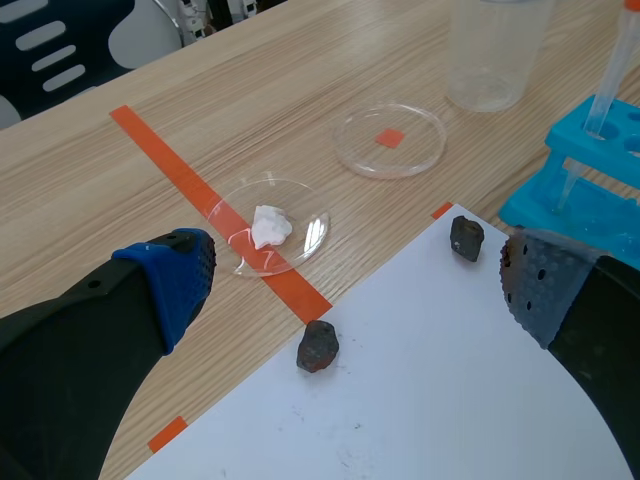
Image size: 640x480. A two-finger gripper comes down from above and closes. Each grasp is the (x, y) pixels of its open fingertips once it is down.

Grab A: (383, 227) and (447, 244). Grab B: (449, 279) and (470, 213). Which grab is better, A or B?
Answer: B

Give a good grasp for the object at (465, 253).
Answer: [[430, 236], [499, 253]]

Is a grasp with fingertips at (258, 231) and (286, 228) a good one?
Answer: No

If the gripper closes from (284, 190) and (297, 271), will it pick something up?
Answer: No

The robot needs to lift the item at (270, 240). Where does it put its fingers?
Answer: [[239, 235], [306, 225]]

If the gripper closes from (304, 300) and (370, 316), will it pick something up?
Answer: No

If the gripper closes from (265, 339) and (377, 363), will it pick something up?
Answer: Yes

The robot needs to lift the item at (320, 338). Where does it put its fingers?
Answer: [[287, 340], [356, 361]]

